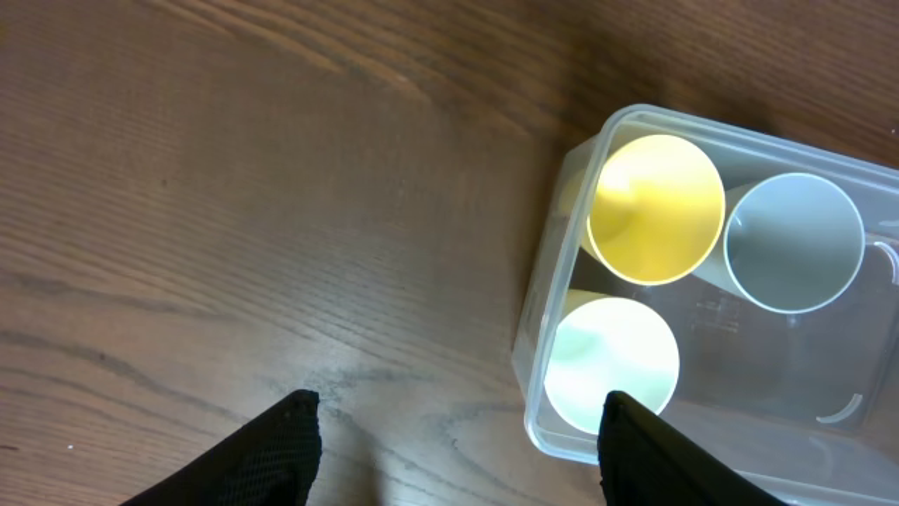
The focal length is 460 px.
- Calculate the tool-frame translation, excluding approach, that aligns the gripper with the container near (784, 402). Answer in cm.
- 25.9 centimeters to the right, 18.8 centimeters down
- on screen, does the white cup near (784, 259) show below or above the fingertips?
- above
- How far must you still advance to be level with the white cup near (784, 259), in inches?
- around 7.4 inches
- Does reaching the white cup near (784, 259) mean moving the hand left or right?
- right
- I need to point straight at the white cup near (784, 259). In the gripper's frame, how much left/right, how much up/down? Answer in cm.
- 21.1 centimeters to the right, 5.8 centimeters down
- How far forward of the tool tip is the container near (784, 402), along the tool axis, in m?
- around 0.196 meters
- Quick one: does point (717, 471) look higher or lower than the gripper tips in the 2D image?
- lower
